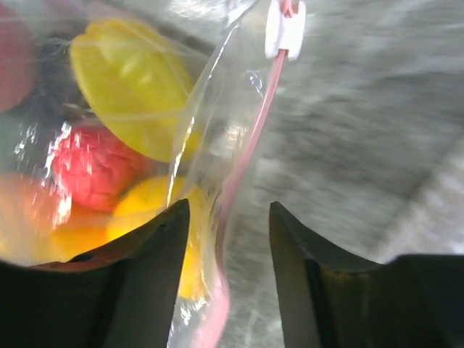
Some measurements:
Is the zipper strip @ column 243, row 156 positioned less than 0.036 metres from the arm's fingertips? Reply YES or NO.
NO.

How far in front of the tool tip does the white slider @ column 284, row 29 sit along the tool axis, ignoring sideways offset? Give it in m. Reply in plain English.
I'd say 0.097 metres.

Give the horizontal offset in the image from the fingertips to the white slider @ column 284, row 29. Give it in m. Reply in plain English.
0.033 metres right.

